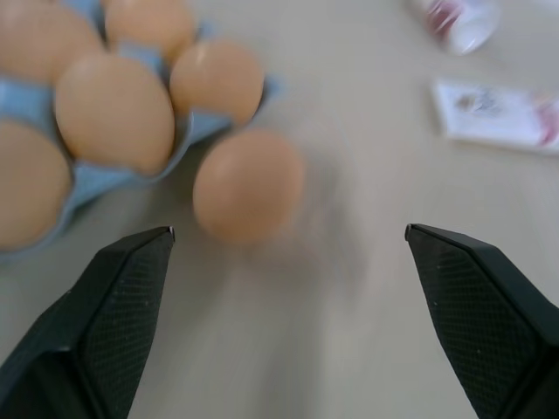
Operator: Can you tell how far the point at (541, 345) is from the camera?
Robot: 5.6 centimetres
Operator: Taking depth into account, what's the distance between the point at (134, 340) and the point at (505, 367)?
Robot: 7.2 centimetres
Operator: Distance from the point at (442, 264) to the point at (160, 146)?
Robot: 11.1 centimetres
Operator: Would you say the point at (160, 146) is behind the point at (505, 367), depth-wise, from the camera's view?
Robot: yes
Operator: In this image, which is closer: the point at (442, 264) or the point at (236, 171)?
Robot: the point at (442, 264)
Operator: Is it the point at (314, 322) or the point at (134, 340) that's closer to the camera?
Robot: the point at (134, 340)
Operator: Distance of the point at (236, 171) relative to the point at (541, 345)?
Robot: 10.5 centimetres
